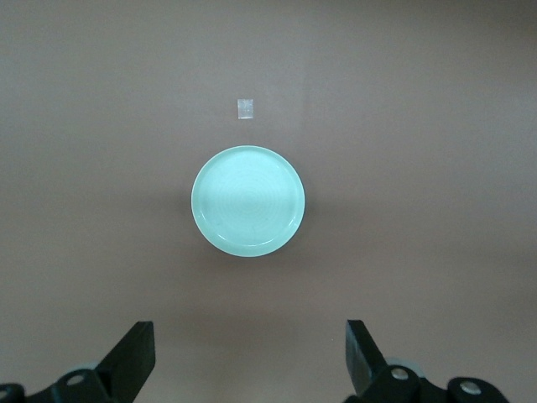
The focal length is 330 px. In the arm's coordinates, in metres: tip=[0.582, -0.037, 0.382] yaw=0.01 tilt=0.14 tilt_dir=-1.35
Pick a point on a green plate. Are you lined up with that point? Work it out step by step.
Green plate: at (248, 201)
Spot straight below the gripper: (257, 191)
Offset right in the image ≈ -0.016 m
Offset up in the image ≈ -0.016 m
Image right, in the arm's axes = (cos(yaw), sin(yaw)) = (cos(0.01), sin(0.01)) = (1.000, 0.010)
Image up, in the arm's axes = (-sin(yaw), cos(yaw)) = (-0.010, 1.000)
Move = offset right · image right + offset up · image up = -0.016 · (1.000, 0.010) + (-0.016) · (-0.010, 1.000) = (-0.016, -0.016) m
Target = tip + move = (0.582, -0.037) + (-0.016, -0.016) = (0.566, -0.053) m
Distance to move = √((-0.016)² + (-0.016)²) = 0.023 m
Lined up (within 0.02 m)? 0.023 ≥ 0.02, so no
